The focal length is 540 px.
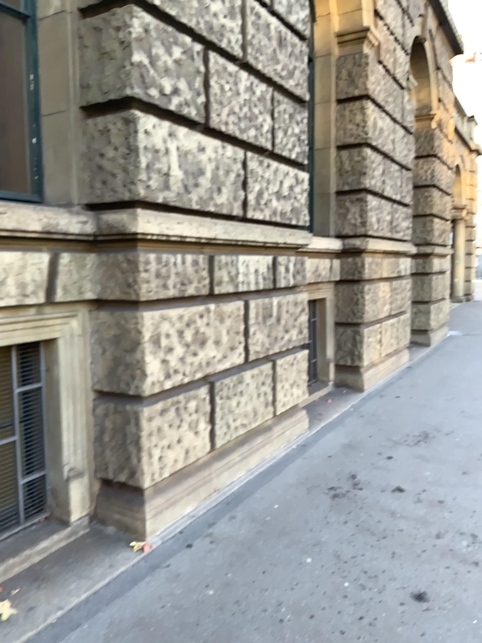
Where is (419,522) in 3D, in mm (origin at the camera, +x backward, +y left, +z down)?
(-3135, -1045, 1211)

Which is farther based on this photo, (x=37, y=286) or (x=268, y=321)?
(x=268, y=321)

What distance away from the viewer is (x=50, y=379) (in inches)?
112

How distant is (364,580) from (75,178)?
252 cm

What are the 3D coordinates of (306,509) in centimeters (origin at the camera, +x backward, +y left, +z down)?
(-329, -41, 119)

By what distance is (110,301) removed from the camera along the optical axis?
9.48ft

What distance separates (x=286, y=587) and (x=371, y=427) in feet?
8.45

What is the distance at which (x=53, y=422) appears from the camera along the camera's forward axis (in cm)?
288

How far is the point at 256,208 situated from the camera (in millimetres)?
3850

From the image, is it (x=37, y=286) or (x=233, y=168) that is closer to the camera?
(x=37, y=286)

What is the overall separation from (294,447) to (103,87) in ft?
9.71

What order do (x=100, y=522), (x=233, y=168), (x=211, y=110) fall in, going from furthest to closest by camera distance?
(x=233, y=168) > (x=211, y=110) > (x=100, y=522)

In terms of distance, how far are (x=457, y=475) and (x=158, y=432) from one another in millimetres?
2210

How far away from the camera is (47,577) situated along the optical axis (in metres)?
2.52

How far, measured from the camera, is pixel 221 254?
3502 mm

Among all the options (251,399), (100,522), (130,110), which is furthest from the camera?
(251,399)

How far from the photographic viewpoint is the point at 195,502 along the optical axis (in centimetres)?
329

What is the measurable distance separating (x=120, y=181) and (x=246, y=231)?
44.0 inches

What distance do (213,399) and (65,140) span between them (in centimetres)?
177

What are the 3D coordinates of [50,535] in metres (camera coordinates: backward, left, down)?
(-2.75, 0.97, 1.13)

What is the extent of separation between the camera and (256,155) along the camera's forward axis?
150 inches

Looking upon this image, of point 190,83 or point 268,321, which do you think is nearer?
point 190,83

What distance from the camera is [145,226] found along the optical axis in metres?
2.86
